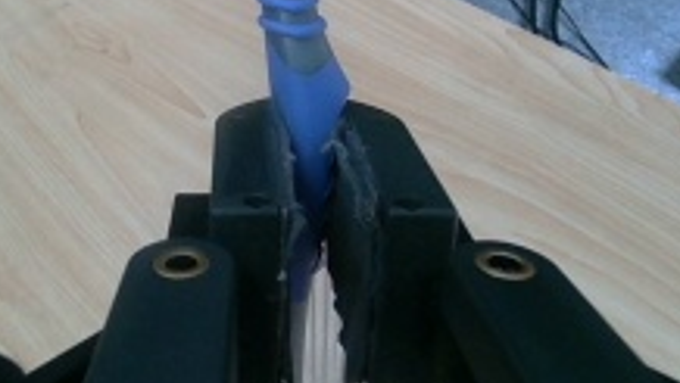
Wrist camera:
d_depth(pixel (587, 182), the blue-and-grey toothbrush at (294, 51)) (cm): 27.6
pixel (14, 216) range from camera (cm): 33.1
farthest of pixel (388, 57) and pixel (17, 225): pixel (388, 57)
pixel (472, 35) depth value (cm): 44.0
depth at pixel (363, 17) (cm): 44.8
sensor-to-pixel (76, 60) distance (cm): 40.8
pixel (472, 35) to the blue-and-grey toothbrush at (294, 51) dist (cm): 36.7
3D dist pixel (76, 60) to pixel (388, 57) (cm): 19.7
